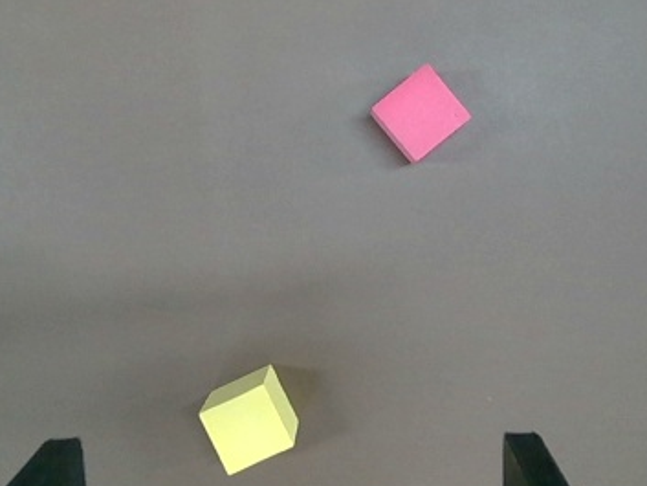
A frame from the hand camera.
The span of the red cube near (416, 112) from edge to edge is 0.064 meters.
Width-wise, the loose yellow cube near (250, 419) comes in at 0.076 meters.
